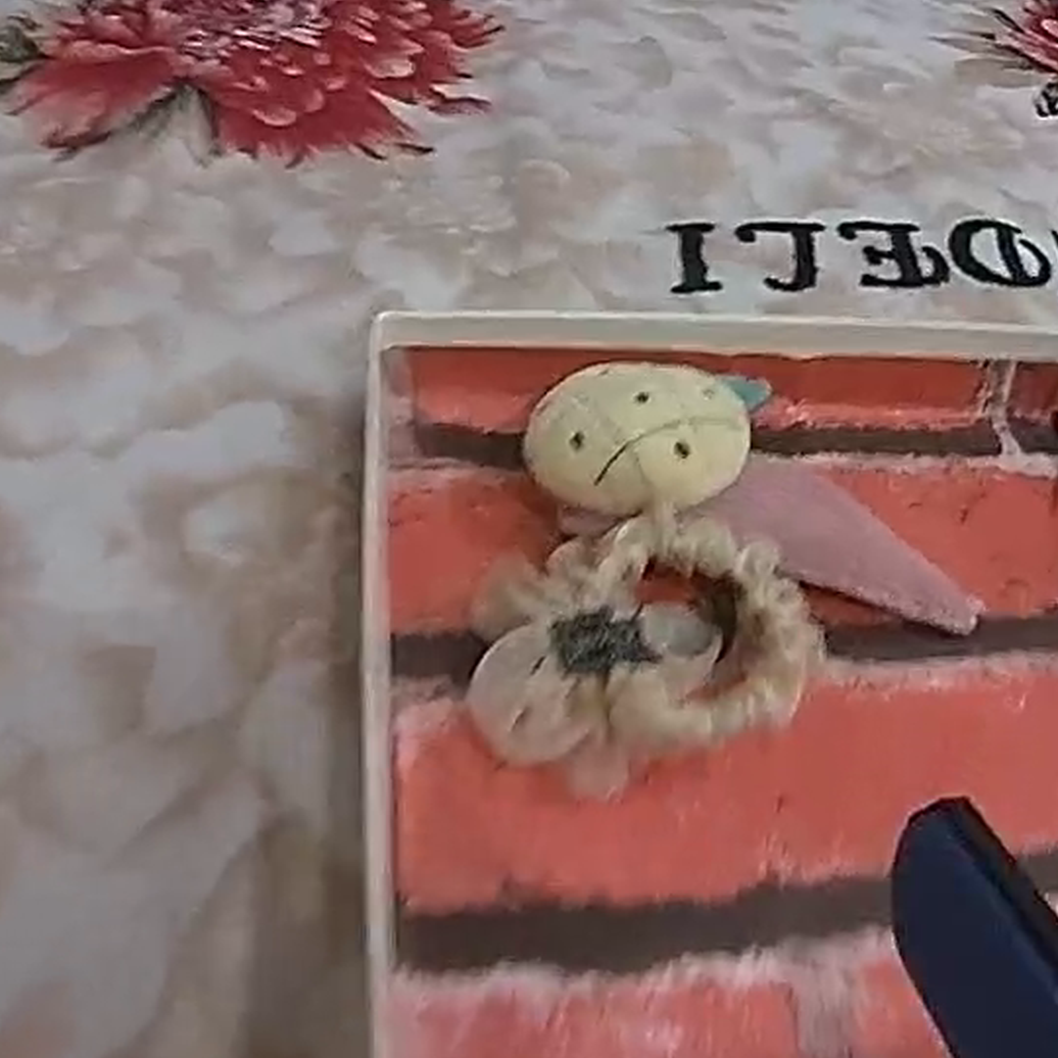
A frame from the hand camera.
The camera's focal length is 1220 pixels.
Query: If you push the pink clip @ [863, 567] toward the centre of the photo, on which side of it are you, right or left?
Result: right
Query: With the camera turned upside down around its lens axis, which side of the woven beige flower scrunchie @ [647, 645] would the pink clip @ [863, 567] be on, left or right?
Result: left
